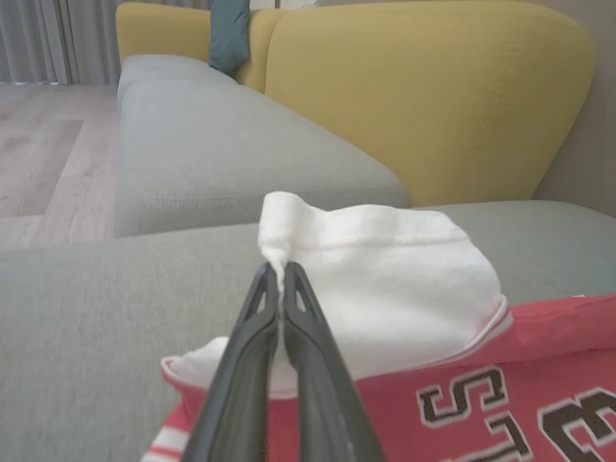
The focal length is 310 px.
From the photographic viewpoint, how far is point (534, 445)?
0.578 ft

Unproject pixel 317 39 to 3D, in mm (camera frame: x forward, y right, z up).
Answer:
(1037, 31, 620)

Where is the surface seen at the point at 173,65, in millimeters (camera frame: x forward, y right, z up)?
(1693, -742, 920)

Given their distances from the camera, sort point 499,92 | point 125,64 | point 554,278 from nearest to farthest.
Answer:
point 554,278 → point 499,92 → point 125,64

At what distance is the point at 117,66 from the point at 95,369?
3593 millimetres

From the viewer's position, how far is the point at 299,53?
114.5 centimetres

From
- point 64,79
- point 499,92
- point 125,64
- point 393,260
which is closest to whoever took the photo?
point 393,260

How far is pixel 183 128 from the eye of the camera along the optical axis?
67.9 centimetres

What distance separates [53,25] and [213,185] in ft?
10.789

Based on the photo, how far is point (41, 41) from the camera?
2484 mm

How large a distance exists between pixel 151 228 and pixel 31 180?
1.059 meters

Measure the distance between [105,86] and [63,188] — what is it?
2.267 metres

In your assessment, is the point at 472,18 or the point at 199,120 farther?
the point at 199,120

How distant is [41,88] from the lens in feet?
7.912

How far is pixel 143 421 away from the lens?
0.152m

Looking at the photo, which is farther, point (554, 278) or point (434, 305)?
point (554, 278)

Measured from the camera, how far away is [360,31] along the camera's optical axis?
2.823 feet

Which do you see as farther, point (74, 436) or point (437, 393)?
point (437, 393)

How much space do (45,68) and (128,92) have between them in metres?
2.456

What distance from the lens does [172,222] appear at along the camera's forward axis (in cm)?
45.9

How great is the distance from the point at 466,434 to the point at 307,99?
1.093 meters

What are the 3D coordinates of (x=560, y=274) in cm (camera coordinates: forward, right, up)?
(34.2, 26.4, -4.6)

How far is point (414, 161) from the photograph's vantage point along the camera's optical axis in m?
0.713
